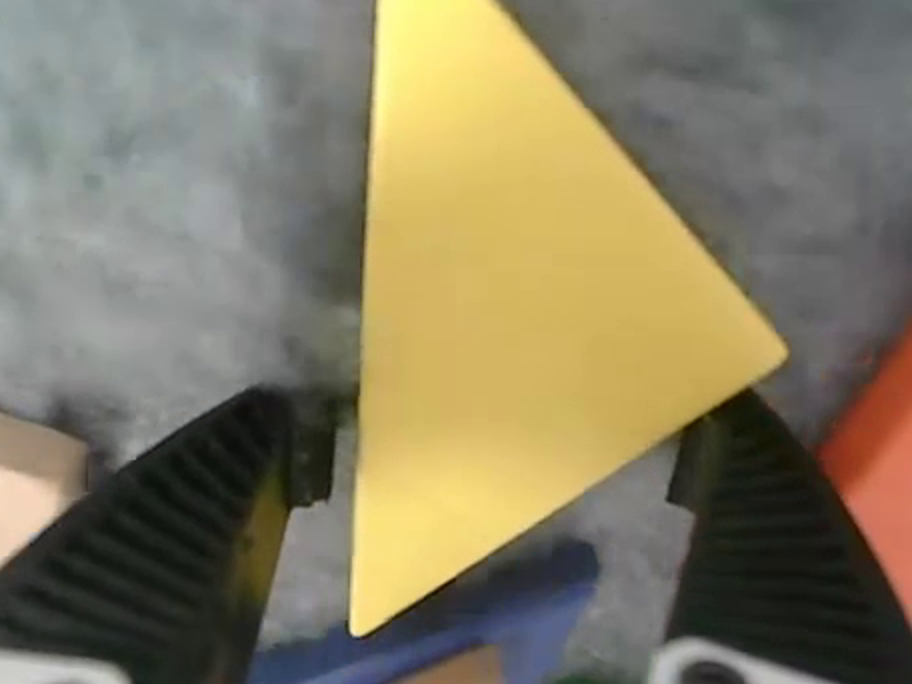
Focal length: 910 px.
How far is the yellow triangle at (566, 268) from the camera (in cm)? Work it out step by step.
Real size: about 3.9 cm
Edge pixels: (365, 260), (724, 275)
Apparent size = sqrt((724 - 365)^2 + (275 - 260)^2) = 359 px
Distance from the camera = focal length * real size / apparent size = 910 * 3.9 / 359 = 9.9 cm
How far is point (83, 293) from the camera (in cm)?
11.0
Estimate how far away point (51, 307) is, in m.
0.11
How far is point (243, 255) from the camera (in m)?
0.11
